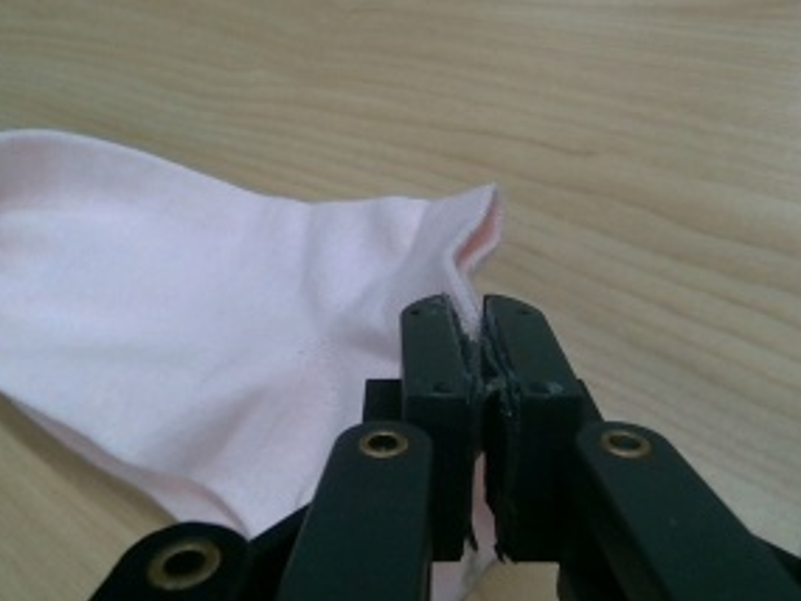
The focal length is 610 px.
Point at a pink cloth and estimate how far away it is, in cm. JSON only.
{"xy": [167, 304], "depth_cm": 17.0}
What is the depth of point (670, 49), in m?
0.216
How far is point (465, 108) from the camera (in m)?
0.223
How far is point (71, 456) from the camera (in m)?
0.179
